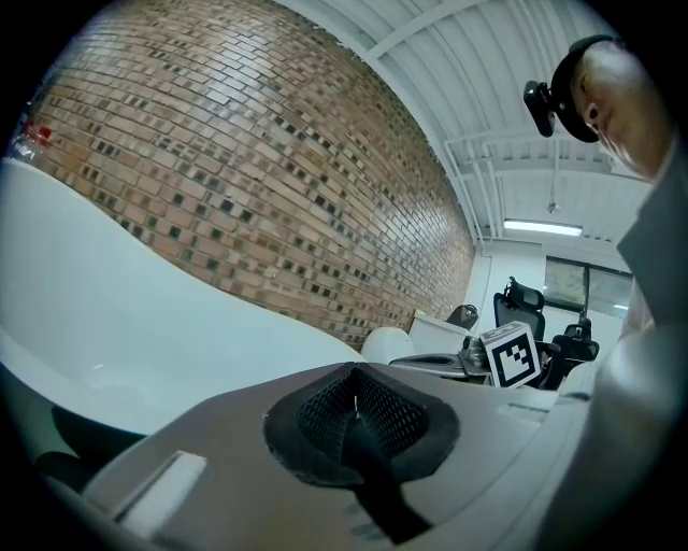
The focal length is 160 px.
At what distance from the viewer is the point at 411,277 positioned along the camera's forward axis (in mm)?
1358

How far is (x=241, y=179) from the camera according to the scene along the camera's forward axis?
1.769 feet

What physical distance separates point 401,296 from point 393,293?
4.50 inches

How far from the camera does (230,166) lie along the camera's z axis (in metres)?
0.50

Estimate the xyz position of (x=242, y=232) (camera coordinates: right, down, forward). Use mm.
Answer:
(-429, -177, 589)

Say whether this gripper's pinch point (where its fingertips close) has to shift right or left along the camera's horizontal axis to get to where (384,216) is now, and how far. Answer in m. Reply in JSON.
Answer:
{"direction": "right", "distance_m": 0.245}

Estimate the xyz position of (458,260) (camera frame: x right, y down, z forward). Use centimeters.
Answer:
(164.4, -22.3, 211.3)

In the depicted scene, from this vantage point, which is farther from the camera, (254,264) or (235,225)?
(254,264)

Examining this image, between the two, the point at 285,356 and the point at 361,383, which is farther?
the point at 285,356

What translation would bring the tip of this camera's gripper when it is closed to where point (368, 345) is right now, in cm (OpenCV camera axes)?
(12.6, 38.6, 85.8)

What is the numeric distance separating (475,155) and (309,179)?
201.3 cm

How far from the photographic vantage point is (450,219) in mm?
1770

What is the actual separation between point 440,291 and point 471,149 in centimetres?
171.4

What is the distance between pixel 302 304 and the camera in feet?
2.64

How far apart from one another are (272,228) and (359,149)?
71.6cm

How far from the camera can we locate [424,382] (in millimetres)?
73

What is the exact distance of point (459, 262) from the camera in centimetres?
214.8

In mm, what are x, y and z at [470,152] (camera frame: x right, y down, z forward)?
(1401, -1408, 1305)

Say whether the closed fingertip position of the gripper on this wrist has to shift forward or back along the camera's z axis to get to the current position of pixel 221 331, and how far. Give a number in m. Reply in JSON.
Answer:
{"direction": "forward", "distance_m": 0.417}

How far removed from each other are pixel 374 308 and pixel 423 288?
685 mm

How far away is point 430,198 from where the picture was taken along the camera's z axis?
4.580 feet

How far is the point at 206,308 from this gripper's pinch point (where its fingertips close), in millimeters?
666

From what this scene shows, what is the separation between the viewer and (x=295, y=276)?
2.490 ft

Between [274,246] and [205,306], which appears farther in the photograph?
[274,246]

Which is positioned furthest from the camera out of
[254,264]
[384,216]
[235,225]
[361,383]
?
[384,216]

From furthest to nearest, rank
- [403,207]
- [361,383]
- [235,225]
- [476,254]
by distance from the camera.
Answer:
[476,254] → [403,207] → [235,225] → [361,383]

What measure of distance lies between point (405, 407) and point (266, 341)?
72.6cm
